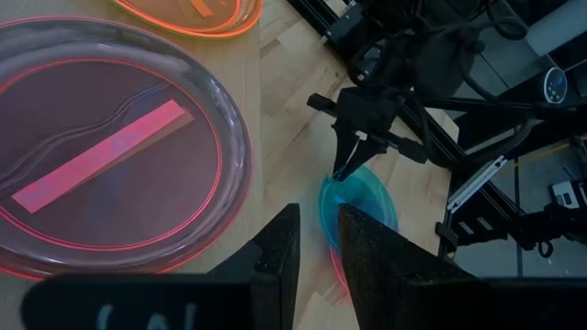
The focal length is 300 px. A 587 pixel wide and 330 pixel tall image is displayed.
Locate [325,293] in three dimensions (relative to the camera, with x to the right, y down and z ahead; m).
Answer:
(0.038, 0.161, 0.380)

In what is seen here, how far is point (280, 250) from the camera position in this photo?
6.9 cm

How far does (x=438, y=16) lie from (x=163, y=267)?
387 millimetres

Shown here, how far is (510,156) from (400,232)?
295 mm

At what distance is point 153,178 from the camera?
0.172 m

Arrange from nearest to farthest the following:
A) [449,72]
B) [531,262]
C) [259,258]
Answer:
[259,258]
[449,72]
[531,262]

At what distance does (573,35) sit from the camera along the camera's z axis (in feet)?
13.397

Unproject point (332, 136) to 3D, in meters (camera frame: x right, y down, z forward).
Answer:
(0.062, -0.054, 0.506)

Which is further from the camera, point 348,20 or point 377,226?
point 348,20

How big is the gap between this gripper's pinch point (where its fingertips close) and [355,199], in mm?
369

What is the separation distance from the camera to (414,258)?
66 mm

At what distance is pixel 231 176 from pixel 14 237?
4.13 inches

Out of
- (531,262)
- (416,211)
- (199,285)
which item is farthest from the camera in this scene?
(531,262)

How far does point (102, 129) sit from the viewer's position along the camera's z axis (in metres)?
0.167

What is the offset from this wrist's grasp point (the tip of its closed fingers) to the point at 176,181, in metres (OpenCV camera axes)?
(-0.082, -0.011, 0.068)

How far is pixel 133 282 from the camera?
35 millimetres

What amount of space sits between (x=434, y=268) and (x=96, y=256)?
0.485 ft

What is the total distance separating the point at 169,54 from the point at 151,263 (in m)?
0.138

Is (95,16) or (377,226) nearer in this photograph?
(377,226)

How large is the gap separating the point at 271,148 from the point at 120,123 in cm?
25.8

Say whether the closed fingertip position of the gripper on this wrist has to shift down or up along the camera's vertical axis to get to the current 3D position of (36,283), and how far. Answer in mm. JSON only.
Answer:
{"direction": "down", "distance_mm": 32}

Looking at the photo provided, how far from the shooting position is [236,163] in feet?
0.636

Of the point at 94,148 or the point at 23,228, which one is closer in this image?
the point at 23,228

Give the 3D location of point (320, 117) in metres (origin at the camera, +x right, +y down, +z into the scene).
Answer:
(0.042, -0.085, 0.507)

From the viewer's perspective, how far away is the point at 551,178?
3.552 meters

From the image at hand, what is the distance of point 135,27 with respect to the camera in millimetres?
208

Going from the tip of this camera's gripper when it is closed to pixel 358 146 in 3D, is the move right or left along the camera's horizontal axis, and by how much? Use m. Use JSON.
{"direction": "right", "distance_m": 0.076}
